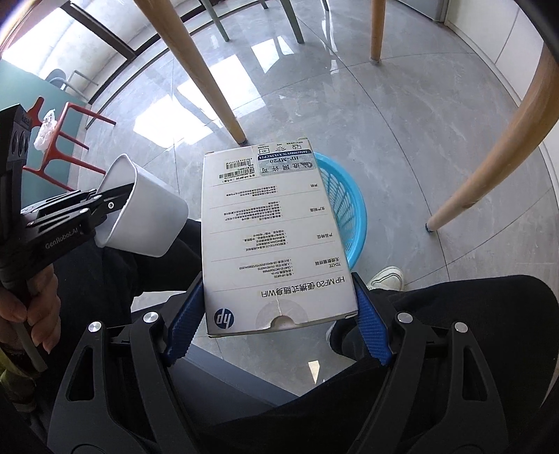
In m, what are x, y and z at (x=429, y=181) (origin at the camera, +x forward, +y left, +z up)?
(0.531, -0.460, 0.119)

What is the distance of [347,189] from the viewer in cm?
37.0

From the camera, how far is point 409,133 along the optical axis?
0.563 metres

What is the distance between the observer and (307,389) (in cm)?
54.1

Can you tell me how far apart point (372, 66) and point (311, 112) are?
13.96 inches

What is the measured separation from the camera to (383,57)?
614mm

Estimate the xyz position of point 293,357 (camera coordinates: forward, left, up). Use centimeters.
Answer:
(57.3, -4.7, -42.4)

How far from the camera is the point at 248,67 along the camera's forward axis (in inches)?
30.55

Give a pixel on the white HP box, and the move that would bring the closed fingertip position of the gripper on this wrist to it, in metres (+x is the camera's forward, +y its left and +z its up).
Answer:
(276, 238), offset (-0.014, 0.002, 0.027)

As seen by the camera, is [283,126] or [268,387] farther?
[283,126]

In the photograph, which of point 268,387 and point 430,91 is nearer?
point 268,387

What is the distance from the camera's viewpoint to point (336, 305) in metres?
0.098

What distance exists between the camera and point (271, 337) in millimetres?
601

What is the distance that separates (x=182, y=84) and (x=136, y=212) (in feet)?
3.669

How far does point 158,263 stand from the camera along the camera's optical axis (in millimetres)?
340

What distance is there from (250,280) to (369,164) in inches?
23.59

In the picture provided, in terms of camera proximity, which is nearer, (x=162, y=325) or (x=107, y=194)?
(x=162, y=325)

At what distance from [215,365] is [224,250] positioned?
0.544ft
